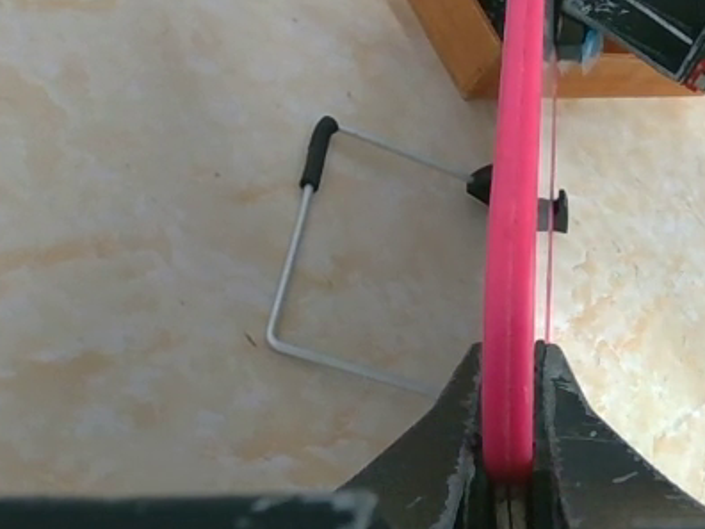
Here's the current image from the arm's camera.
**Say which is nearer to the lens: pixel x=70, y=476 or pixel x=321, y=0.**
Pixel x=70, y=476.

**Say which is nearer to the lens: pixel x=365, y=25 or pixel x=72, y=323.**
Pixel x=72, y=323.

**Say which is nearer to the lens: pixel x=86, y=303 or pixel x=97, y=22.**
Pixel x=86, y=303.

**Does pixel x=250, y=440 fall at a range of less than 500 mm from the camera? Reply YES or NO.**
YES.

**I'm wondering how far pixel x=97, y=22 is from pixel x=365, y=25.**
About 175 mm.

